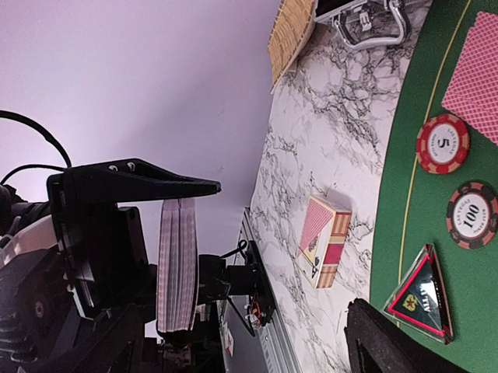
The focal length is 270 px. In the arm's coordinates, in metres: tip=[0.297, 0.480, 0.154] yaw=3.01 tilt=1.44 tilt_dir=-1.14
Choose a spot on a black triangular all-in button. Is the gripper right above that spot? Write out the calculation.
Black triangular all-in button: at (417, 303)
Where the gripper would land: (245, 319)
Error right in the image ≈ -0.031 m, after correcting for the viewing angle (in raw pixels, the point is right of the landing spot)
Error up in the image ≈ -0.001 m
Image right, in the arm's axes = (cos(yaw), sin(yaw)) = (cos(3.01), sin(3.01)) = (-0.991, 0.131)
Image up, in the arm's axes = (-sin(yaw), cos(yaw)) = (-0.131, -0.991)
Move = error right × image right + error up × image up = -0.031 × (-0.991, 0.131) + (-0.001) × (-0.131, -0.991) = (0.031, -0.003) m
Goal = tip + move = (0.297, 0.480) + (0.031, -0.003) = (0.328, 0.477) m
Length of the move = √(0.031² + (-0.003)²) = 0.031 m
Lined up (within 0.02 m)? 0.031 ≥ 0.02, so no
